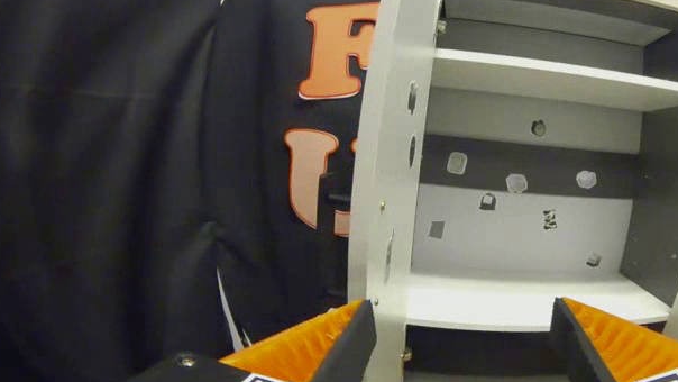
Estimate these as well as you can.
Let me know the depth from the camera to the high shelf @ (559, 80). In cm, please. 44.1 centimeters
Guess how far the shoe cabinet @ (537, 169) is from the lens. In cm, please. 68.5 centimeters
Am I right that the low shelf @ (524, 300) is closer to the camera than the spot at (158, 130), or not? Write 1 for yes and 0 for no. 1
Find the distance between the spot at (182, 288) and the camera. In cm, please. 104.9 centimeters
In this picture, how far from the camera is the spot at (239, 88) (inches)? 39.9 inches
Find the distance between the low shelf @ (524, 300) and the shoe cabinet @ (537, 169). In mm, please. 325 millimeters
